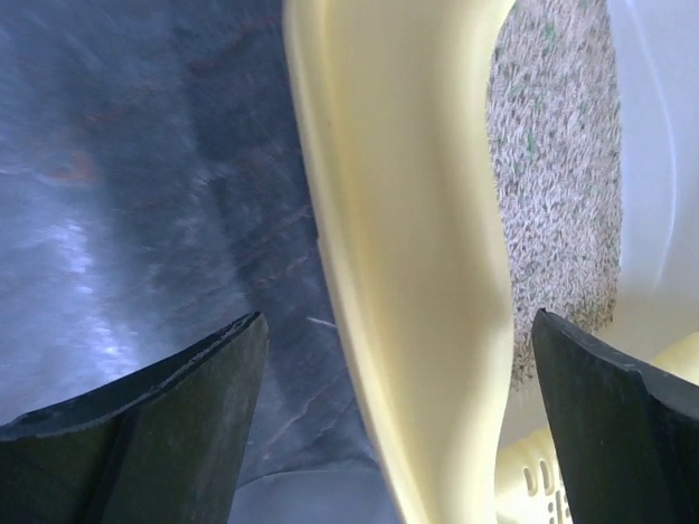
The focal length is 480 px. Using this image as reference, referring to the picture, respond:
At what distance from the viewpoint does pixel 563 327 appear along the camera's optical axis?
12.3cm

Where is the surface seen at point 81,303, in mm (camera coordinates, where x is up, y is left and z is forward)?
(-19, 124, 240)

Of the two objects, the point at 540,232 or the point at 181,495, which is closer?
the point at 181,495

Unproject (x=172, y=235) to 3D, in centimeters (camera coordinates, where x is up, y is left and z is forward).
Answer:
(1.3, 8.6, 24.8)

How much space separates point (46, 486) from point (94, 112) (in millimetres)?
202

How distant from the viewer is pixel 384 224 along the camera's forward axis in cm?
17.1

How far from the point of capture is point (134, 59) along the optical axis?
22.6cm

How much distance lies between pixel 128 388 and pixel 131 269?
0.535 ft

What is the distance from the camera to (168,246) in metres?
0.248

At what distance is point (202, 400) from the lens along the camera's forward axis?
10.6 centimetres

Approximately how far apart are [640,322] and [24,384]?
1.327ft

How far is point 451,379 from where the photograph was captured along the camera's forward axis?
0.560ft

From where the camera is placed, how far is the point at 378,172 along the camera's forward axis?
165 mm

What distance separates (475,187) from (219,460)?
98mm

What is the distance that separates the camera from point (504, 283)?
14.7 centimetres

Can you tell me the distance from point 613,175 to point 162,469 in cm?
35.9

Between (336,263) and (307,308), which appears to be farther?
(307,308)

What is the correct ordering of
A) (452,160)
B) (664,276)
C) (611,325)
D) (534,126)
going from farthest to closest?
1. (611,325)
2. (664,276)
3. (534,126)
4. (452,160)

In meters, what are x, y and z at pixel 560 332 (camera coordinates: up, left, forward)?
(-0.018, -0.055, 0.120)

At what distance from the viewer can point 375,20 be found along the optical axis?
14.7 centimetres

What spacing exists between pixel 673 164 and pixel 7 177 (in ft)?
1.275

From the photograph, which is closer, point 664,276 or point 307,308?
point 307,308

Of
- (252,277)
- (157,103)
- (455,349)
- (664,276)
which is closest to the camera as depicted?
(455,349)
